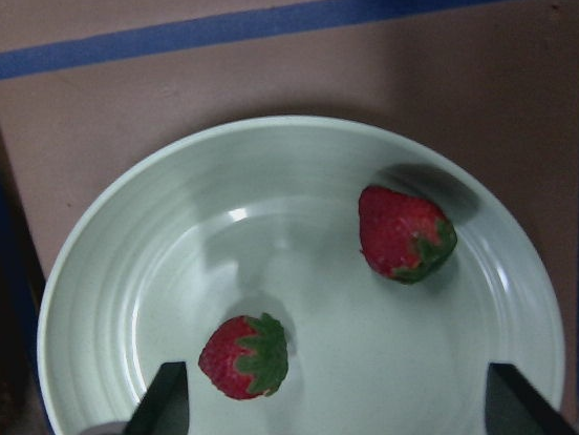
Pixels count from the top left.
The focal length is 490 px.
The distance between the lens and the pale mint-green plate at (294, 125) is 16.2 centimeters.
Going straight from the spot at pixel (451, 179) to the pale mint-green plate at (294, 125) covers 5.6 centimeters.
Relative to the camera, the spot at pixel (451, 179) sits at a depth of 16.5 centimeters.
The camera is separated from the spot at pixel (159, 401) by 11.7 centimeters.
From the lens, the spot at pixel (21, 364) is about 22.2 centimeters away.
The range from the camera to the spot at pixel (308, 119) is 16.0 centimeters.
